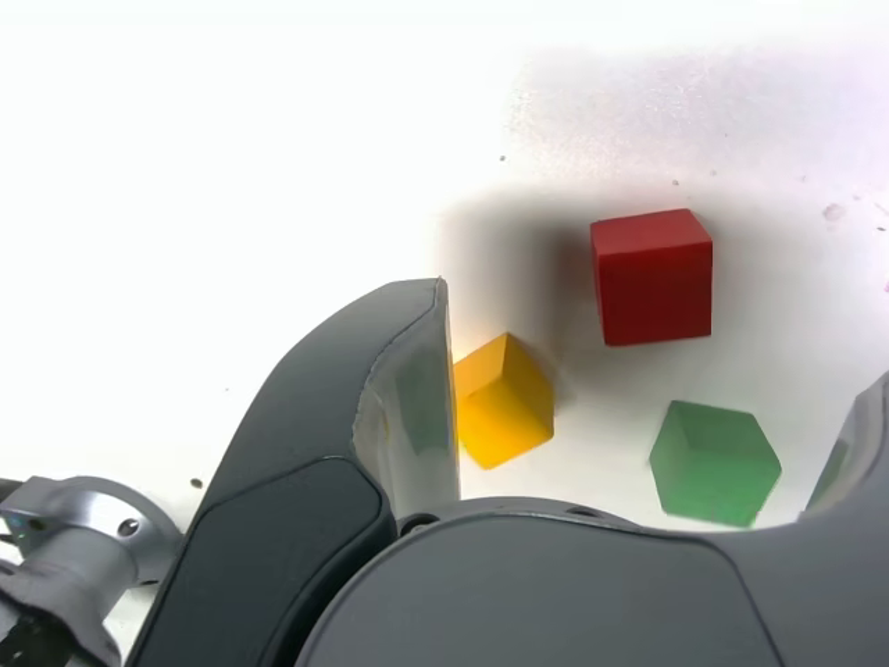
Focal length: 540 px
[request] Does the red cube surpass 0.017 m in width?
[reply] Yes.
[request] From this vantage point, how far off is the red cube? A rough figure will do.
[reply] Roughly 0.20 m from the viewpoint.
